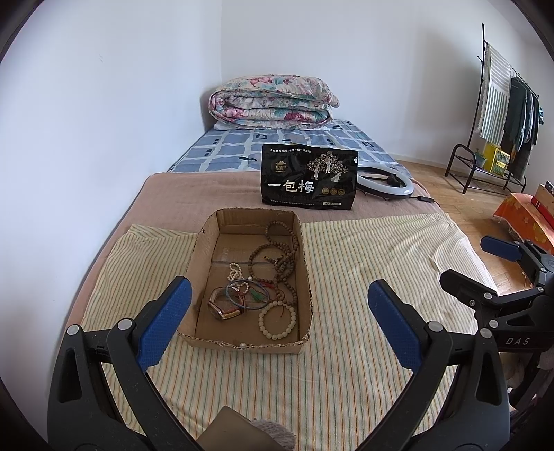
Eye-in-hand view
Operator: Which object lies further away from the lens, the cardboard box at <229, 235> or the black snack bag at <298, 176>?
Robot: the black snack bag
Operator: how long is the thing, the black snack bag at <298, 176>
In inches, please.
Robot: around 9.2 inches
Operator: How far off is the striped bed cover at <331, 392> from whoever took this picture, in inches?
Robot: around 8.2 inches
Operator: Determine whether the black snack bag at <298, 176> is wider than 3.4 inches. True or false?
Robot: true
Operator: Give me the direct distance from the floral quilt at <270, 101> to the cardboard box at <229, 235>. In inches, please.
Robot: around 37.1 inches
